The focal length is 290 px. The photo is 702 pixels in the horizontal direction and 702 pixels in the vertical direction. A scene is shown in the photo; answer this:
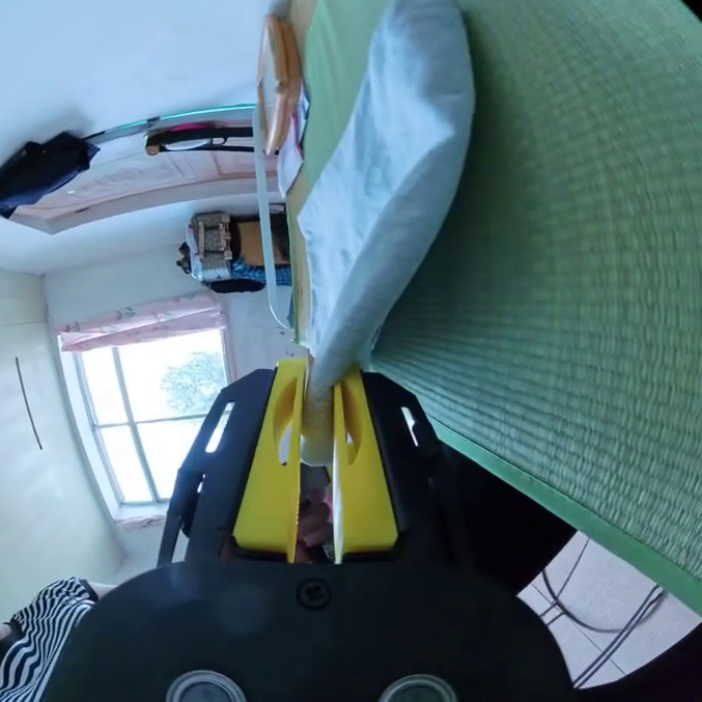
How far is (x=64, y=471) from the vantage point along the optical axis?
2658 mm

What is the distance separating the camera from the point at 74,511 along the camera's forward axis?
8.482ft

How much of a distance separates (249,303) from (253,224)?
1.161m

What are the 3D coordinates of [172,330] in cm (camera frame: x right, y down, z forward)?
(-225.9, -29.3, 329.2)

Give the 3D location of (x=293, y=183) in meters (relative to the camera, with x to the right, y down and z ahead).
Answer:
(-0.187, -0.590, 0.924)

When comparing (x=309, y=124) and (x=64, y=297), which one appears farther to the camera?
(x=64, y=297)

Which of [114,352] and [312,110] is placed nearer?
[312,110]

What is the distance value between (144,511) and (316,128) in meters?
5.510

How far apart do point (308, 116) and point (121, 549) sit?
605.4 cm

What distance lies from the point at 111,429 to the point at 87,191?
3677 millimetres

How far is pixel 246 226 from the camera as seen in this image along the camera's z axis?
2765 millimetres

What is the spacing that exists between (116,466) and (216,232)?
13.608ft

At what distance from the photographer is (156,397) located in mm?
3617

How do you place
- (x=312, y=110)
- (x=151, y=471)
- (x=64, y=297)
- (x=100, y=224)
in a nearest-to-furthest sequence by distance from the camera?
(x=312, y=110)
(x=100, y=224)
(x=64, y=297)
(x=151, y=471)

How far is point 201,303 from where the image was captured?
3.365 m

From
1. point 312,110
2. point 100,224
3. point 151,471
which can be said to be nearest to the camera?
point 312,110

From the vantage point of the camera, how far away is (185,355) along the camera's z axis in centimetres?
360.3

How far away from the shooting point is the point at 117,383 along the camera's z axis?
341.3 cm

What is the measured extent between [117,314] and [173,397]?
142.6cm

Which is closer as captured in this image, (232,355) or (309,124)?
(309,124)

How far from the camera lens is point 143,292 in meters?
3.122

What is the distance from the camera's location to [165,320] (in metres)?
3.281

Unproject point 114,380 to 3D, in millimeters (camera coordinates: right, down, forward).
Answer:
(-3448, 379, 3393)
